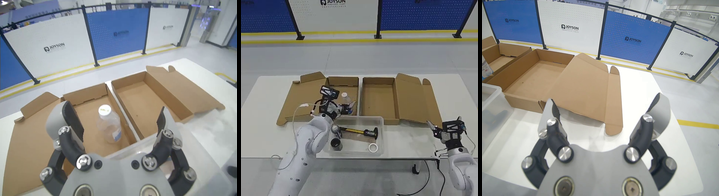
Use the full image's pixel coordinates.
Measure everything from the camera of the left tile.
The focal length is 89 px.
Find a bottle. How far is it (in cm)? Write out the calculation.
Location: (110, 126)
Edges: (97, 125), (120, 121)
Apparent size = √((120 − 97)² + (125 − 121)²) = 23 px
Physical size ≈ 6.2 cm
Distance from the camera = focal length × physical size ÷ apparent size = 89 × 6.2 ÷ 23 = 24.0 cm
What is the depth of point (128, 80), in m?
0.50
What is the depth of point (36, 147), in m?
0.29
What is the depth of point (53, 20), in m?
1.46
